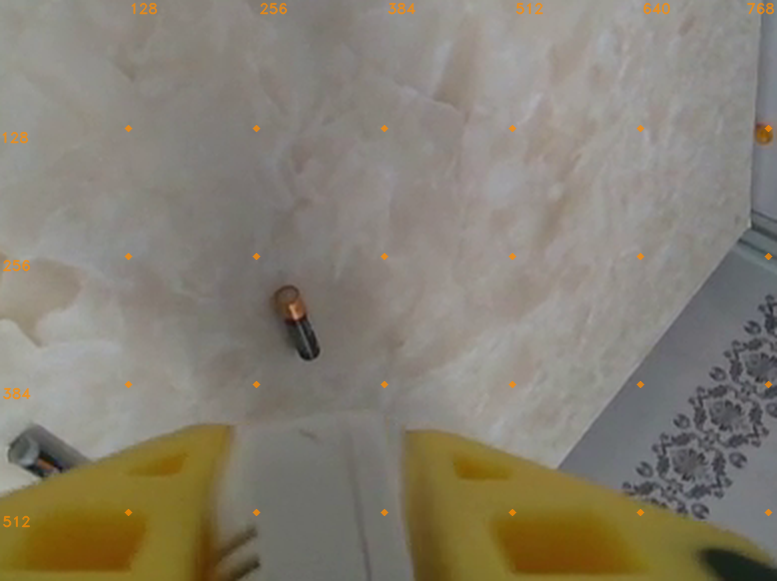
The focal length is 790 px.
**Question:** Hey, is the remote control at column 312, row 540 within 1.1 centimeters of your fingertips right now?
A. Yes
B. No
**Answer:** B

